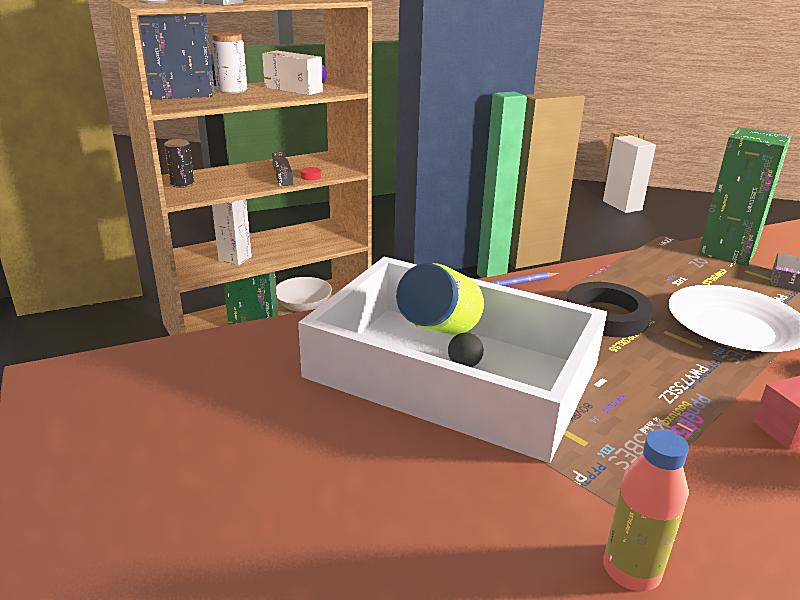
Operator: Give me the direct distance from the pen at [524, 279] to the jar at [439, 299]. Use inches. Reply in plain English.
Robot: Estimated: 12.8 in.
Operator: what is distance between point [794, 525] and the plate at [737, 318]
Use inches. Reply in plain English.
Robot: Approximately 15.0 in.
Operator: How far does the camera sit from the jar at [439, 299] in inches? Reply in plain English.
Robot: 28.2 in.
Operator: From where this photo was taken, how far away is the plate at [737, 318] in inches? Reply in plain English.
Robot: Depth: 36.3 in.
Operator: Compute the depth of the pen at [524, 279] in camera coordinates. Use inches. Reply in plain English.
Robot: 39.6 in from the camera.
